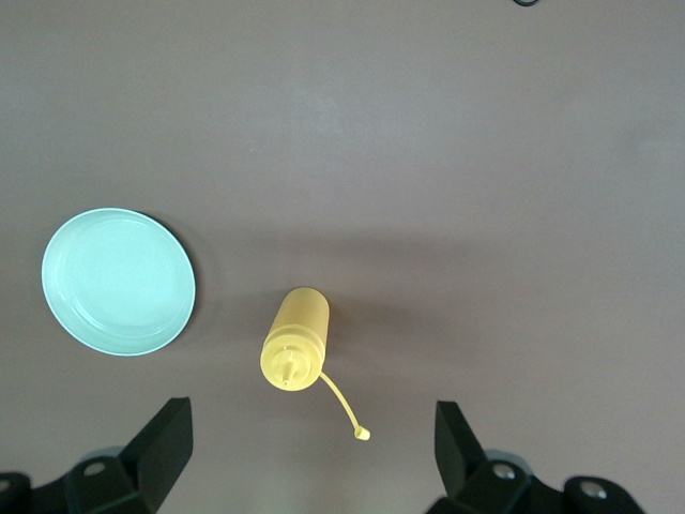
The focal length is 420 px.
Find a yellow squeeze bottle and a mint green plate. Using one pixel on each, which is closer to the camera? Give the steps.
Yellow squeeze bottle: pixel (293, 352), depth ≈ 39.9 cm
Mint green plate: pixel (118, 272), depth ≈ 55.0 cm
Comparison: 39.9 < 55.0
Answer: yellow squeeze bottle
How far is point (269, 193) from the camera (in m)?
0.535
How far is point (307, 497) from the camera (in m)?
0.631
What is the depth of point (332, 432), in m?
0.607
